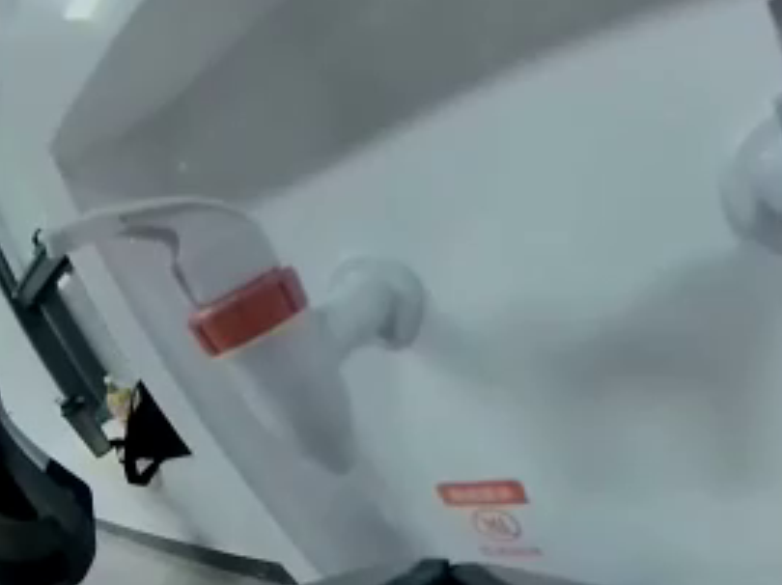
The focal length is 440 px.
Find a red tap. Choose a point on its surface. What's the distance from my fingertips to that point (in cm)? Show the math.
Where the fingertips would meet: pixel (413, 555), depth ≈ 10.7 cm
Red tap: pixel (270, 311), depth ≈ 8.1 cm
Ahead = object depth − fingertip depth = 8.1 − 10.7 = -2.6 cm
Right of the fingertips ≈ -2.6 cm
Down from the fingertips ≈ -6.1 cm
Distance = √(ahead² + right² + down²) = √((-2.6)² + (-2.6)² + (-6.1)²) = 7.1 cm
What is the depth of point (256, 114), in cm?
10.3
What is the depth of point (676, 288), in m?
0.09
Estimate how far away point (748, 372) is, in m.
0.09
